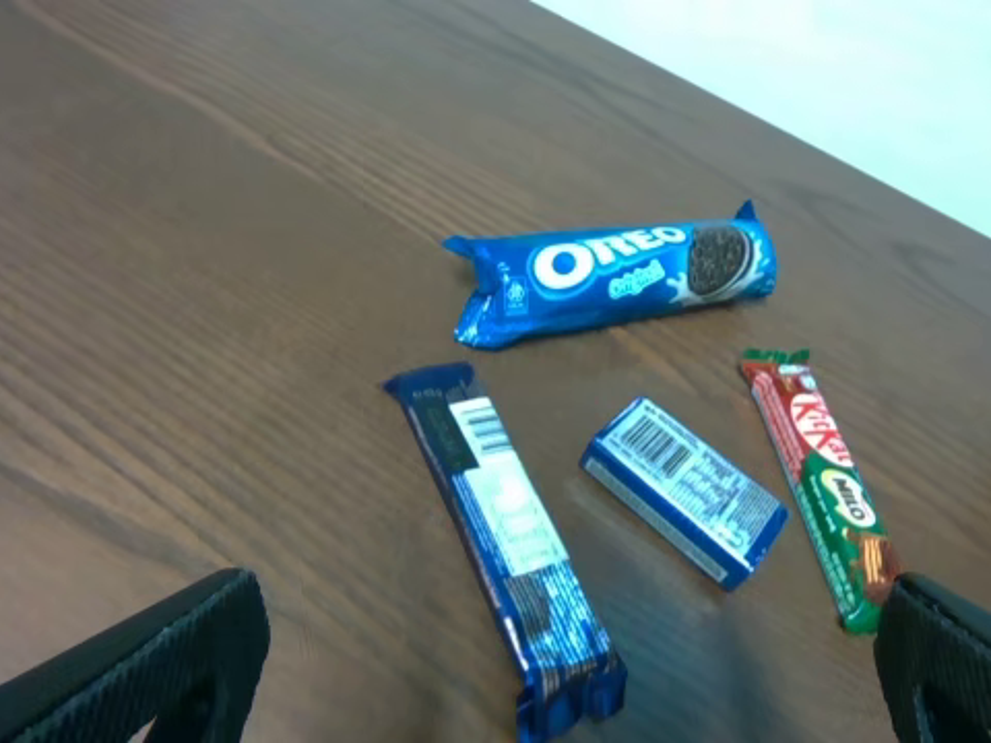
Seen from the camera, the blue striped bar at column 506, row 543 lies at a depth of 0.22 m.
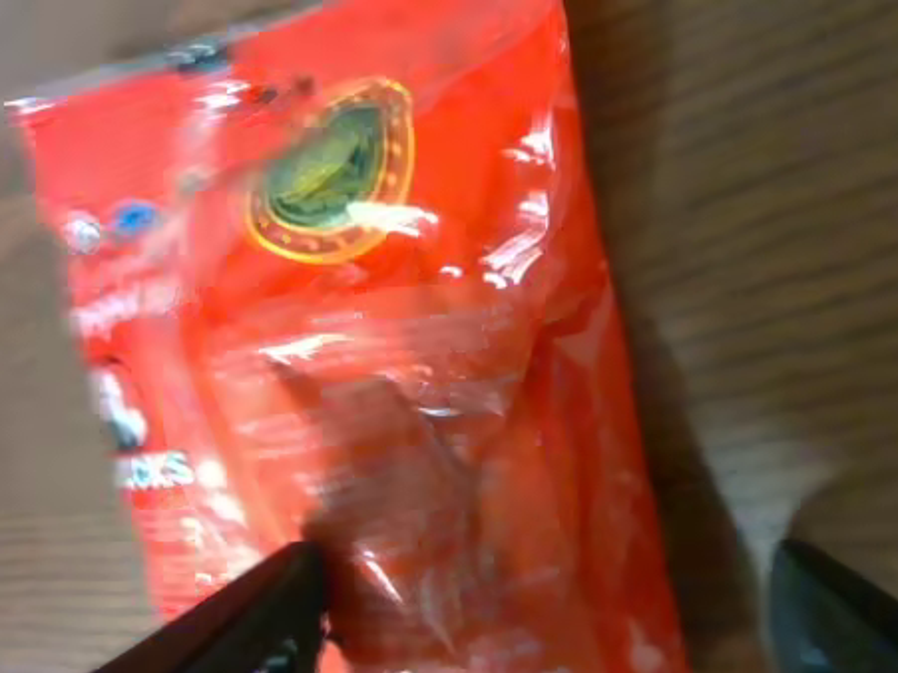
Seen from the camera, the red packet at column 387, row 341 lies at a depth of 0.08 m.
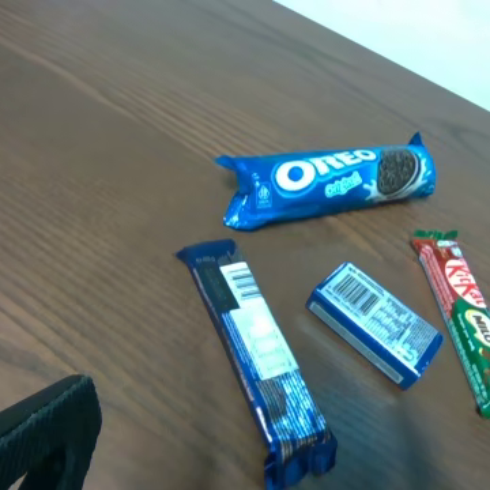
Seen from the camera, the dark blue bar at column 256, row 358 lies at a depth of 0.22 m.
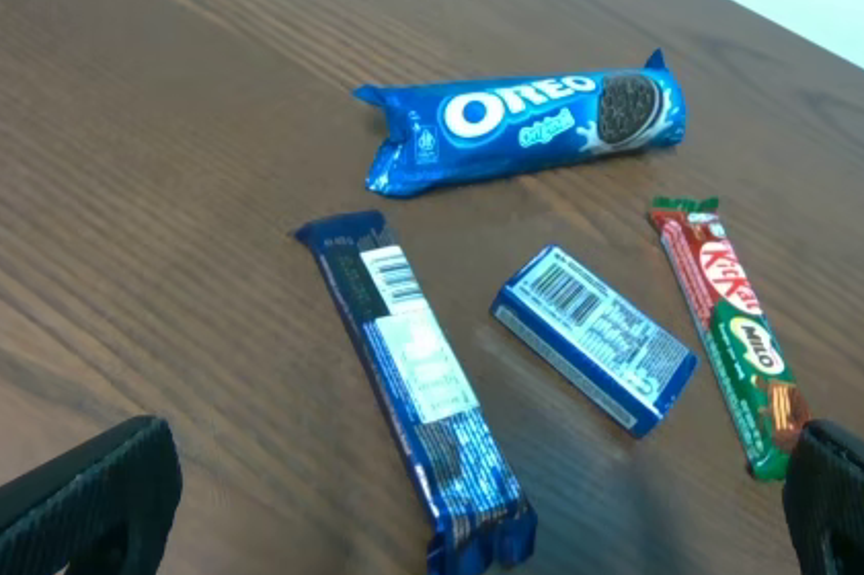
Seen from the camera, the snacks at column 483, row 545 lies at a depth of 0.20 m.
